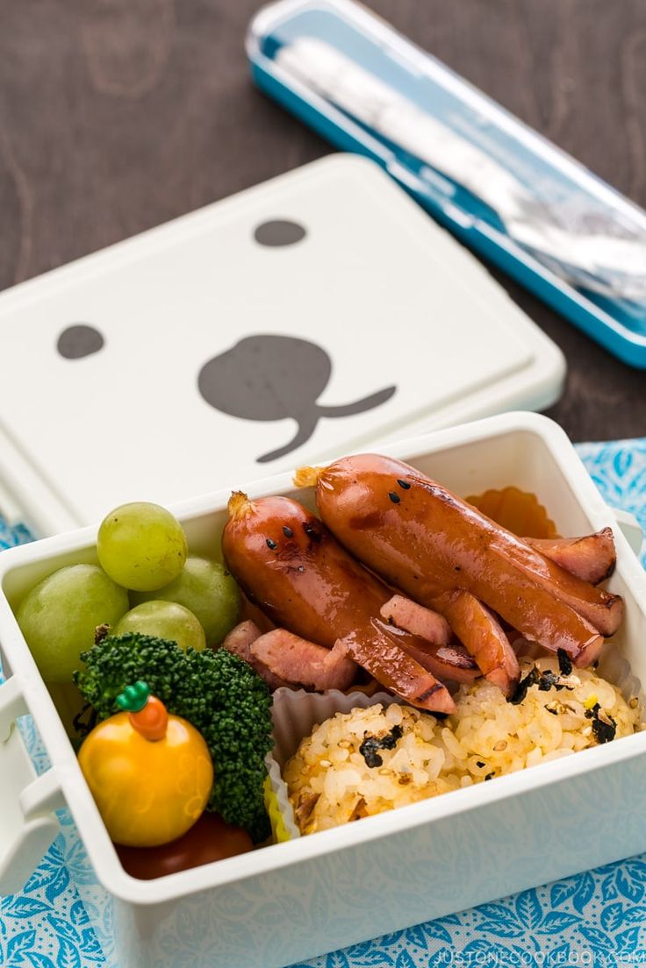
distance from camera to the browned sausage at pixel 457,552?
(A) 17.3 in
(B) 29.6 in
(A)
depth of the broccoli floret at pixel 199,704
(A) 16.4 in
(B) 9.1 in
(A)
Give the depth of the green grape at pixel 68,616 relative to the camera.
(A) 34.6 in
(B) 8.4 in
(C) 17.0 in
(C)
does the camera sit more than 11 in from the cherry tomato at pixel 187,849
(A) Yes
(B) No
(A)
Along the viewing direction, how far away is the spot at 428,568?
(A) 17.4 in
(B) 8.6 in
(A)
